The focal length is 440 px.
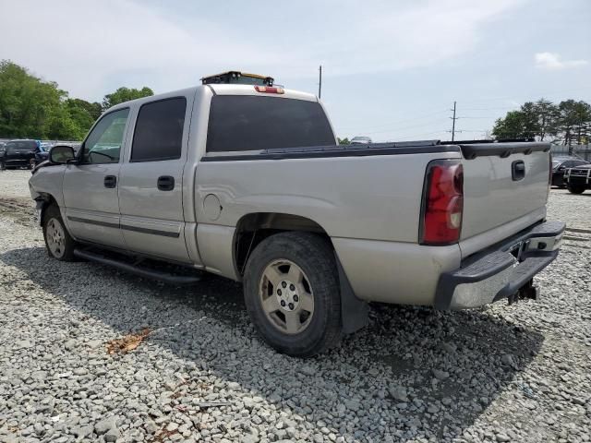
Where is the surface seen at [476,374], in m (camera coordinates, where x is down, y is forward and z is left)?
(0.98, 2.84, -1.15)

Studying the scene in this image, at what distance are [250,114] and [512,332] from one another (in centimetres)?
280

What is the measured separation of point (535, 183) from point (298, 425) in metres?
2.48

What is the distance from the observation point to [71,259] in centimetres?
555

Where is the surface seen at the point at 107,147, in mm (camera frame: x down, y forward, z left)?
(-773, 4617, 1955)

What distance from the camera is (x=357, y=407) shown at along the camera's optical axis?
2486 mm

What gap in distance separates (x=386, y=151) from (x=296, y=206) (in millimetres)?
677

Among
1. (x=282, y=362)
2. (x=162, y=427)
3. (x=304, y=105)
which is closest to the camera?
(x=162, y=427)

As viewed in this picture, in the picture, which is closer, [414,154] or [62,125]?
[414,154]

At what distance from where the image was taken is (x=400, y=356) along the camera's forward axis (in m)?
3.09

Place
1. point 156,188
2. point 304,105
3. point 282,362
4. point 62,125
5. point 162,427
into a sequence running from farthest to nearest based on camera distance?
point 62,125, point 304,105, point 156,188, point 282,362, point 162,427

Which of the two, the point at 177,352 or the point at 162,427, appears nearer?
the point at 162,427

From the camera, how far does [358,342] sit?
10.8 ft

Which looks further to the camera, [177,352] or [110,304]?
[110,304]

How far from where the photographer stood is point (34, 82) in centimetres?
6875

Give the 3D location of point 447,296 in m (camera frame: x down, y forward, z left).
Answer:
(0.40, 2.38, -0.81)

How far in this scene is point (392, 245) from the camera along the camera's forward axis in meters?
2.51

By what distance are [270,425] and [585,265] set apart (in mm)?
4616

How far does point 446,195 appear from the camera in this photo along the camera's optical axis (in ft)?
7.67

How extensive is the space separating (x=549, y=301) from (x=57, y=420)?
4.02 metres

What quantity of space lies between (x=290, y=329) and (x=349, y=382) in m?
0.54

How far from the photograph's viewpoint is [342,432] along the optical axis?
2.28 m

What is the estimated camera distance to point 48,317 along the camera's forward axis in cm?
373
